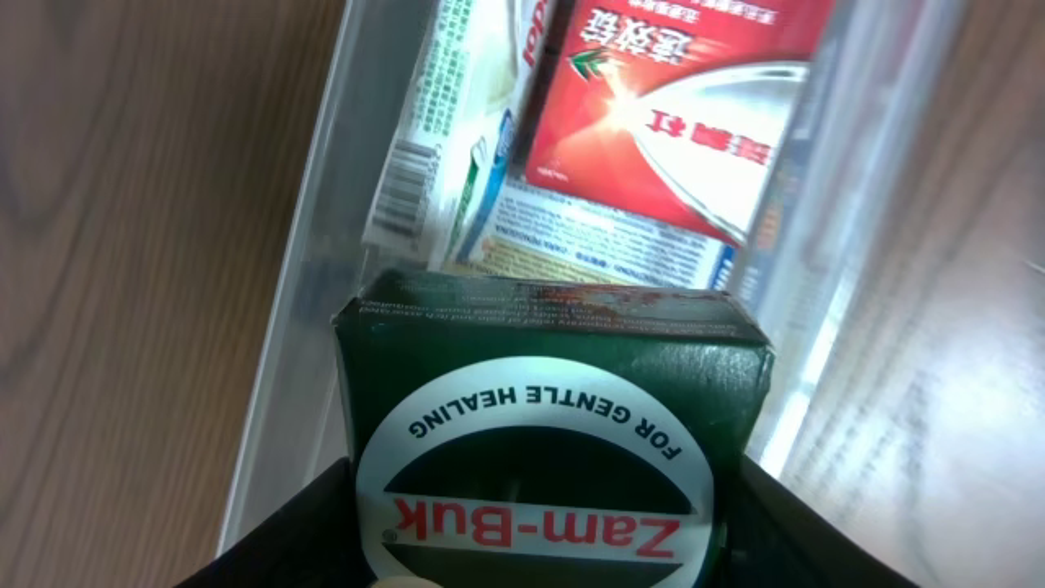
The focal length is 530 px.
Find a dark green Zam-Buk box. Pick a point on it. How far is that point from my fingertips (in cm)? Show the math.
Where the fingertips would meet: pixel (520, 483), depth: about 9.5 cm
Dark green Zam-Buk box: pixel (552, 400), depth: about 7.3 cm
Forward = object depth - fingertip depth = 7.3 - 9.5 = -2.2 cm
Right of the fingertips: about 0.5 cm
Down from the fingertips: about -1.9 cm
Straight-line distance = sqrt(forward^2 + right^2 + down^2) = sqrt((-2.2)^2 + 0.5^2 + (-1.9)^2) = 2.9 cm
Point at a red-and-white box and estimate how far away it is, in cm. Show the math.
Location: (683, 71)
Opposite edges: (561, 55), (786, 123)
Apparent span = sqrt((786 - 561)^2 + (123 - 55)^2) = 235 px
Real span: about 6.5 cm
Depth = focal length * real span / apparent span = 530 * 6.5 / 235 = 14.7 cm
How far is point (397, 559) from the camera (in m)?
0.085
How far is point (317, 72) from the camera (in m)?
0.242
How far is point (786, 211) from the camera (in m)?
0.205
